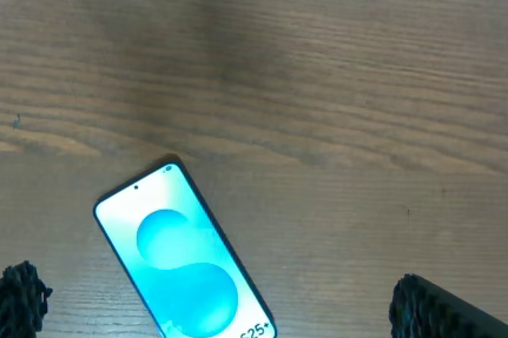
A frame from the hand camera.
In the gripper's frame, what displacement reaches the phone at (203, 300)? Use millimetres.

Left 10 mm, down 145 mm, forward 138 mm

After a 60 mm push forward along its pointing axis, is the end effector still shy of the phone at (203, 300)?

Yes

